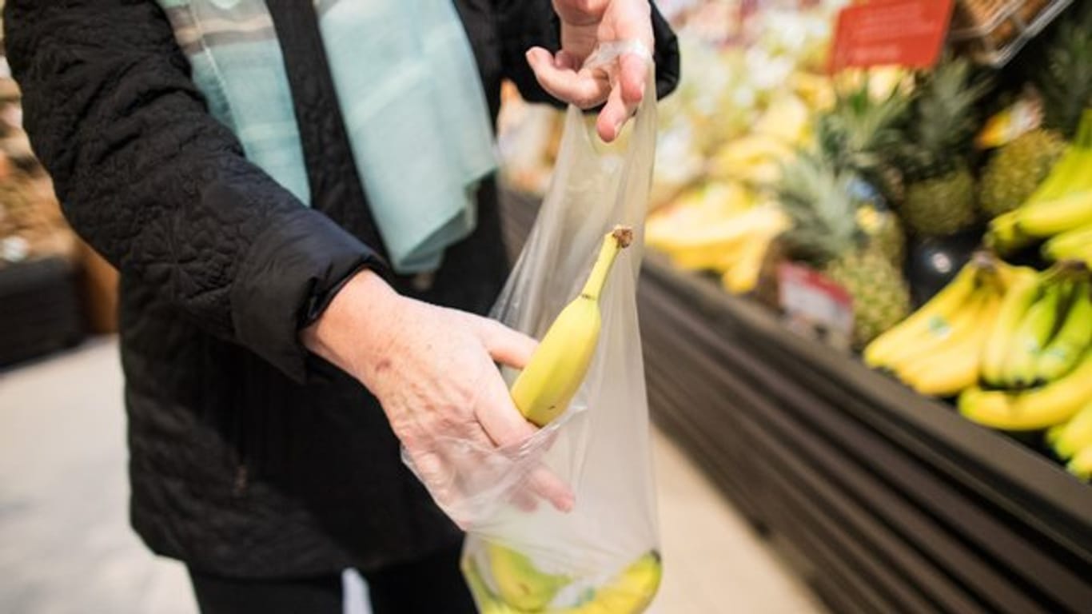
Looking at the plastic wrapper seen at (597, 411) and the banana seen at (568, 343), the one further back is the plastic wrapper.
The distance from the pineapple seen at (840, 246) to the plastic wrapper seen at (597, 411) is 78.2 centimetres.
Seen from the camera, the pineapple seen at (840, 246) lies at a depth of 120.0 centimetres.
